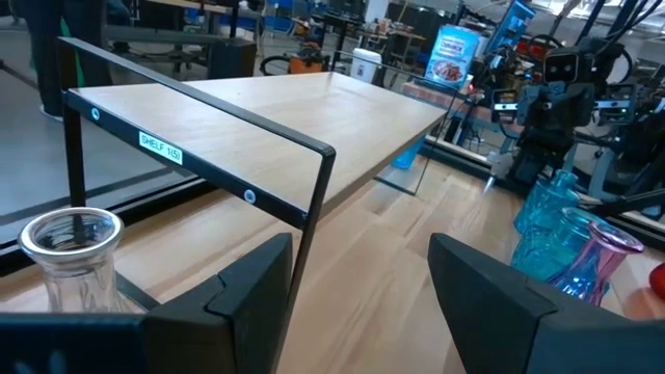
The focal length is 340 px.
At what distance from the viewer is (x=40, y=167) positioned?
1.792m

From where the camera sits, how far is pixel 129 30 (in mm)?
3036

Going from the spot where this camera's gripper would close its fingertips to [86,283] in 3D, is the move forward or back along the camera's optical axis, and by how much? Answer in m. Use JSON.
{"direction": "forward", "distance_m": 0.033}

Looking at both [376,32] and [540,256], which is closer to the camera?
[540,256]

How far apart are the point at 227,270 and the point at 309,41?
587.6cm

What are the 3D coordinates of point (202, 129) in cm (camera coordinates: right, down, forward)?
(-8.5, -3.9, 21.6)

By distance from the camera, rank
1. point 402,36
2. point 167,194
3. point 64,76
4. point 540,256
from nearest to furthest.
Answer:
point 64,76
point 540,256
point 167,194
point 402,36

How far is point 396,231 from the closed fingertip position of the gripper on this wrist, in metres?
0.348

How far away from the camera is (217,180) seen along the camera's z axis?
177mm

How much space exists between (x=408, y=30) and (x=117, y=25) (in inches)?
149.29

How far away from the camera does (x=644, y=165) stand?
67.87 inches

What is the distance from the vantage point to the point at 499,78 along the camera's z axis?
162.2 centimetres

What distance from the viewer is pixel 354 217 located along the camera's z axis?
45.4 cm

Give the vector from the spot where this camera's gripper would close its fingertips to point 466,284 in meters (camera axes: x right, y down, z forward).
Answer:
(0.023, 0.004, -0.026)

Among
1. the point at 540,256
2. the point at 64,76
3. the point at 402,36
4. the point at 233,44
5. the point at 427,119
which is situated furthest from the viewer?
the point at 402,36

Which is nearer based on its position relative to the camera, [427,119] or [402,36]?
[427,119]

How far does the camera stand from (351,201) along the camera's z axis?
49.0 centimetres

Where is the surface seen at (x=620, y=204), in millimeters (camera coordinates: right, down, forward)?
(531, 26, 618)

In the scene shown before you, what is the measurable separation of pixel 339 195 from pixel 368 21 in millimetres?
5670

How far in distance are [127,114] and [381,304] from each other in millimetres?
263

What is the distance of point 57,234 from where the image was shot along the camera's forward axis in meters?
0.143

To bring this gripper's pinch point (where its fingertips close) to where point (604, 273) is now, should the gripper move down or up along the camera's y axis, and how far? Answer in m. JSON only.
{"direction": "down", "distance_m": 0.041}

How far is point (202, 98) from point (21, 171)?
86.80 inches

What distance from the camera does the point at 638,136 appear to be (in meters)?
1.550

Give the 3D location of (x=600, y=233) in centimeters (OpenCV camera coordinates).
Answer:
(18.8, 3.1, 23.6)

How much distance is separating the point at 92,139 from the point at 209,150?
253.7 cm

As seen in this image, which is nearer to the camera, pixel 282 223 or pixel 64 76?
pixel 64 76
